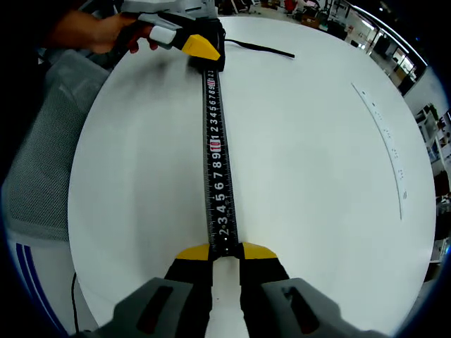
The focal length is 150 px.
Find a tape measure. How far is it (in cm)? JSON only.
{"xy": [223, 234], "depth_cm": 11.0}
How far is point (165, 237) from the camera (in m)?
0.126
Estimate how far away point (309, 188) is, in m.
0.136
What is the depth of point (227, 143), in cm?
14.2
